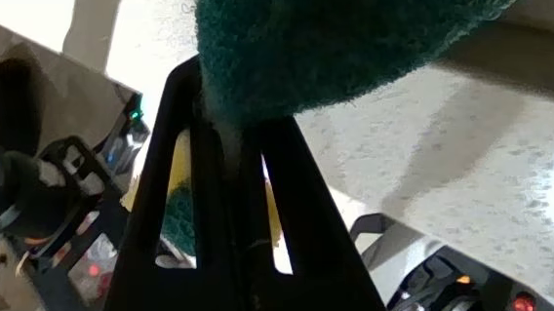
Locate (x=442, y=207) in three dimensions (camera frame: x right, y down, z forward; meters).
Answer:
(0.094, 0.029, 0.393)

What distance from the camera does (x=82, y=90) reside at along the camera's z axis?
6.933 ft

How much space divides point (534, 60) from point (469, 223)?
0.380ft

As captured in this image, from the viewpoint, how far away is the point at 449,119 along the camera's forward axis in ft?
1.25

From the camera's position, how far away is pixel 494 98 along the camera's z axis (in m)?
0.36

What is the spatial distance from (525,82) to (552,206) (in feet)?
0.21

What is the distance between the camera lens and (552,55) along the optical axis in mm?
442

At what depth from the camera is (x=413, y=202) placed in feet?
1.33

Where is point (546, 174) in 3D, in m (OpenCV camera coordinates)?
(0.136, 0.008, 0.353)

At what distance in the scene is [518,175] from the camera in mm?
363

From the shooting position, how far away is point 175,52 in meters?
0.53

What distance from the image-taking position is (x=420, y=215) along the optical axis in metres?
0.40

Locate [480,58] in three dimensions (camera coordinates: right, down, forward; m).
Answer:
(0.120, -0.060, 0.402)

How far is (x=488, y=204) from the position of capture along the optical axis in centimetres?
37.6

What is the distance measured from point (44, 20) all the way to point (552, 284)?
22.06 inches
